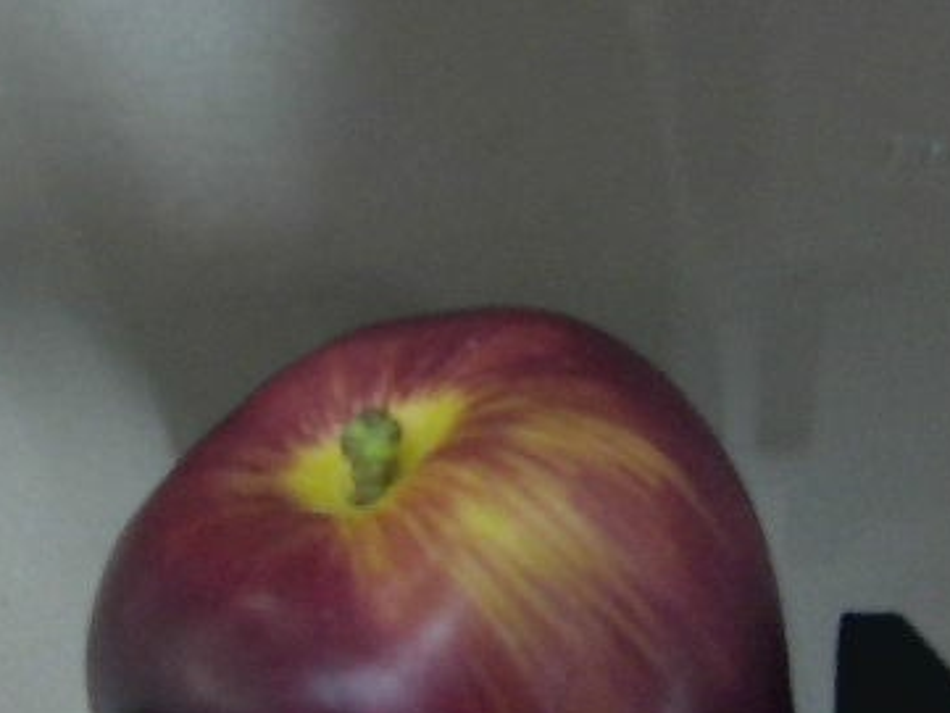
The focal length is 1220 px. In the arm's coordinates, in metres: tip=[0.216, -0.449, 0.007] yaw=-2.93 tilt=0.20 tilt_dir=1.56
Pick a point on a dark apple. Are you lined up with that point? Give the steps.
Dark apple: at (451, 590)
Spot straight below the gripper: (454, 572)
Gap right in the picture ≈ -0.002 m
Gap up in the picture ≈ 0.030 m
Picture right, in the arm's axes = (cos(yaw), sin(yaw)) = (cos(-2.93), sin(-2.93)) = (-0.978, -0.210)
Picture up, in the arm's axes = (-sin(yaw), cos(yaw)) = (0.210, -0.978)
Move = gap right × picture right + gap up × picture up = -0.002 × (-0.978, -0.210) + 0.030 × (0.210, -0.978) = (0.008, -0.029) m
Goal = tip + move = (0.216, -0.449) + (0.008, -0.029) = (0.224, -0.478) m
Distance to move = √(0.008² + (-0.029)²) = 0.030 m
Lined up (within 0.02 m)? 0.030 ≥ 0.02, so no
